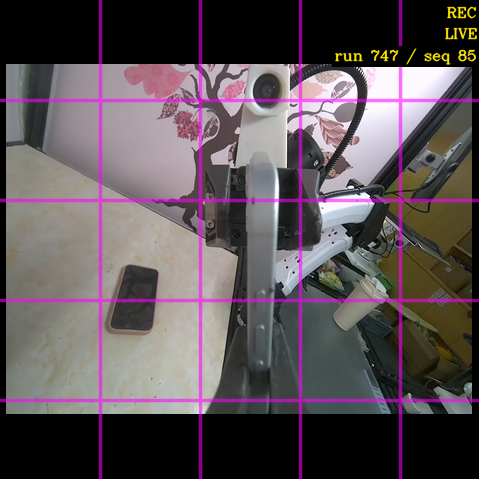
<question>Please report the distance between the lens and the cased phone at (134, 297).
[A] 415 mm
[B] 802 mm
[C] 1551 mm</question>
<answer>A</answer>
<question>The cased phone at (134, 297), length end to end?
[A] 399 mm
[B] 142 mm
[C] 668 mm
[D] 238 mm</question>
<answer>B</answer>
